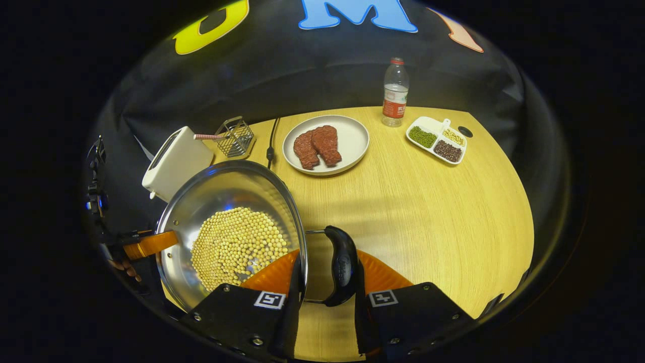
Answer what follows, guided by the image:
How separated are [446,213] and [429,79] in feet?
1.53

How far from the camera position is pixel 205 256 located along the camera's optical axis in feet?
0.62

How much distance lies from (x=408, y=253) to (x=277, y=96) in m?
0.58

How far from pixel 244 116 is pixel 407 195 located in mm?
579

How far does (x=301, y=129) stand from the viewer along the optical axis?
1.351ft

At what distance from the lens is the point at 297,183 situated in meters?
0.35

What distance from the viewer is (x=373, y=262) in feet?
0.36

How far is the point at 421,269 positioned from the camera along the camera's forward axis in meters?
0.20

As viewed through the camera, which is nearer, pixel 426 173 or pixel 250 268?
pixel 250 268

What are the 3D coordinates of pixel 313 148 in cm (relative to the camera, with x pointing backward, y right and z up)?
(-36.7, -2.3, 9.7)

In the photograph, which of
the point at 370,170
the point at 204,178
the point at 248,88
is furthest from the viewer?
the point at 248,88

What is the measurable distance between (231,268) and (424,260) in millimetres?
305

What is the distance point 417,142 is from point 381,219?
0.23 metres

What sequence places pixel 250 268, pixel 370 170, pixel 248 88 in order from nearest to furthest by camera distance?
pixel 250 268 < pixel 370 170 < pixel 248 88

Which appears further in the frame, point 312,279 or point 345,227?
point 345,227

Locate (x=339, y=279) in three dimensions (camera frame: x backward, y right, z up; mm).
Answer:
(-101, 12, -78)

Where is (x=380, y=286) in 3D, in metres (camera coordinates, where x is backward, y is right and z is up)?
(-0.075, 0.034, -0.069)

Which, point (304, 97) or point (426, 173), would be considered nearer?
point (426, 173)

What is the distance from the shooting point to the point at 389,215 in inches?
10.72

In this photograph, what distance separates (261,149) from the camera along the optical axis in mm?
425

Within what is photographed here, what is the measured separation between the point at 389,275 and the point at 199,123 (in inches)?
27.74

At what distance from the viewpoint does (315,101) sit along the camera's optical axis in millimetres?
462

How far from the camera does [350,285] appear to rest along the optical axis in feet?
0.32
